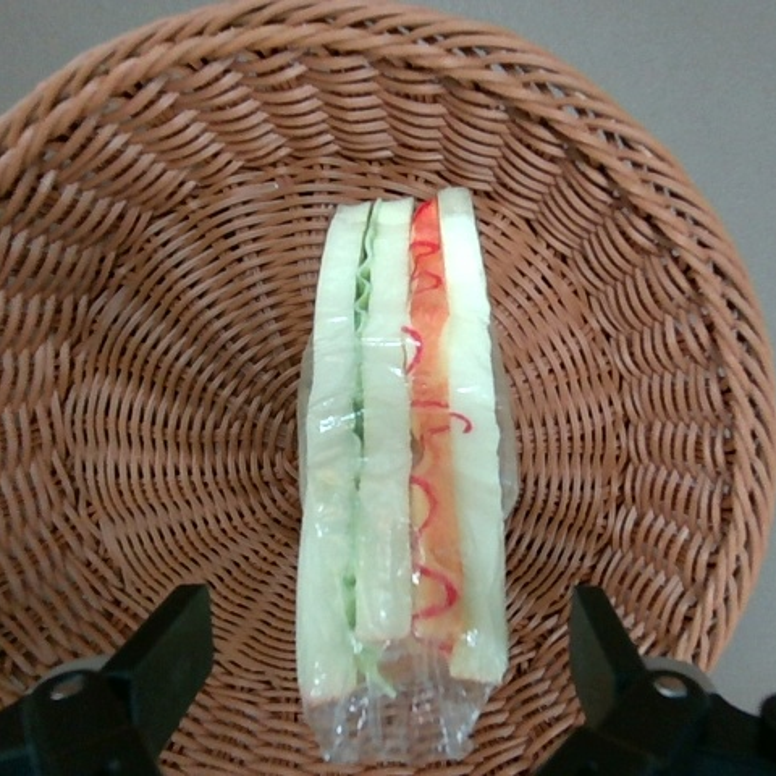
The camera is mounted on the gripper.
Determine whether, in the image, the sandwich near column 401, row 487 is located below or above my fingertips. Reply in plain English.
The sandwich near column 401, row 487 appears above the fingertips in the image.
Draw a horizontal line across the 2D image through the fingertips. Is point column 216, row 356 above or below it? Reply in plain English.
Point column 216, row 356 appears above the fingertips in the 2D image.
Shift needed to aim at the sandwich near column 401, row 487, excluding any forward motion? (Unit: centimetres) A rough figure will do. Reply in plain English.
Go 0 centimetres to the right and 3 centimetres up.
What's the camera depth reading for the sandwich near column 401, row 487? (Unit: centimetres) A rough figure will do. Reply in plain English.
The depth is 15 centimetres.
